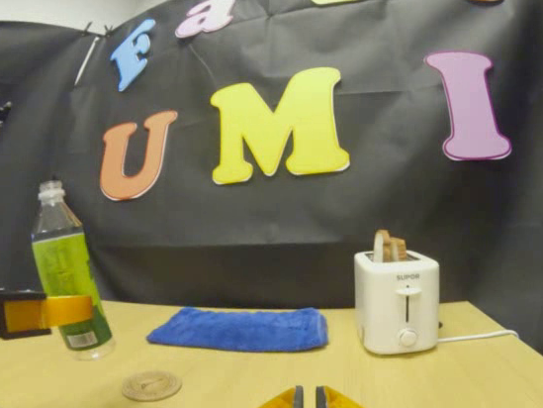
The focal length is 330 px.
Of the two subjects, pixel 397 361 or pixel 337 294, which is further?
pixel 337 294

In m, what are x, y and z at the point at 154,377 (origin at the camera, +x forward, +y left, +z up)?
(0.380, 0.186, -0.280)

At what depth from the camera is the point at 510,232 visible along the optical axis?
1.748 ft

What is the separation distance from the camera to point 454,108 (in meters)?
0.57

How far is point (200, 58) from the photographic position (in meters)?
0.93

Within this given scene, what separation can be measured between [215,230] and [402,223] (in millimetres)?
459

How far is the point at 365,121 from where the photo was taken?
68.6 centimetres

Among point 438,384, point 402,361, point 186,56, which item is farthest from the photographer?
point 186,56

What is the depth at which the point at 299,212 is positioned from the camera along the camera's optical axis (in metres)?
0.73

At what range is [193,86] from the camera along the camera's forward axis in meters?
0.92

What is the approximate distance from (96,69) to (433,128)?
136.0 centimetres

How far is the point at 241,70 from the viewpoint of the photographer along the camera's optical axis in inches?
33.55

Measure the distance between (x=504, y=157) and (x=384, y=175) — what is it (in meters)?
0.28

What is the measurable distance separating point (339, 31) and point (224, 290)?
86.5cm

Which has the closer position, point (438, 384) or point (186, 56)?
point (438, 384)

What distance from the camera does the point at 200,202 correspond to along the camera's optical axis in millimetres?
834

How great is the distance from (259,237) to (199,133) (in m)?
0.39

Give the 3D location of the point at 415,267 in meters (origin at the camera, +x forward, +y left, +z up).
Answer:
(0.418, -0.211, -0.102)

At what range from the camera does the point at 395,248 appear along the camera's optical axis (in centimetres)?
51.3

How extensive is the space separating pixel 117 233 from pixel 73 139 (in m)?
0.55

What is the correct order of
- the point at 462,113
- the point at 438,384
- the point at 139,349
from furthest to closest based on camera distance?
1. the point at 462,113
2. the point at 139,349
3. the point at 438,384

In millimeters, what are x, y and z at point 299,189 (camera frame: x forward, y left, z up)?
(740, -64, 39)

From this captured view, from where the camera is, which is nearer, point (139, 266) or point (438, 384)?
point (438, 384)
